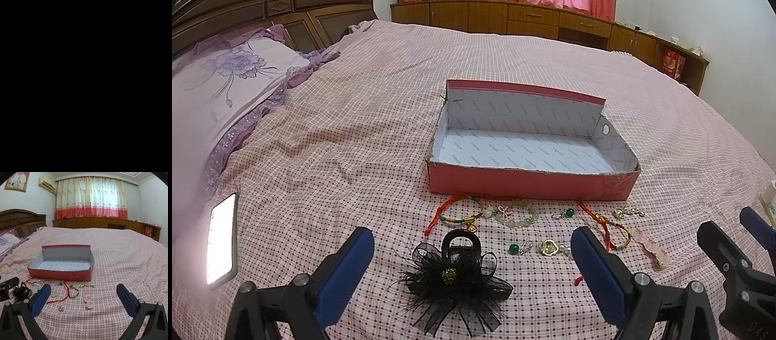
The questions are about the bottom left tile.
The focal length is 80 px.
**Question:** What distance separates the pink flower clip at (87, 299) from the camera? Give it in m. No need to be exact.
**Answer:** Approximately 0.19 m.

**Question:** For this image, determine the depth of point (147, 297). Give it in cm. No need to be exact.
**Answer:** Approximately 16 cm.

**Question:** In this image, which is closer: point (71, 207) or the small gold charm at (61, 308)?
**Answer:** The small gold charm at (61, 308).

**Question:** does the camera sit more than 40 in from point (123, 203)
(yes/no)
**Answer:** Yes.

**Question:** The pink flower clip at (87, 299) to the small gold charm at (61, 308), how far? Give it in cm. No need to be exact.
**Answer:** Approximately 8 cm.

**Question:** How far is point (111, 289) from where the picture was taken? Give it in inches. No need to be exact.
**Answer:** Approximately 9 in.

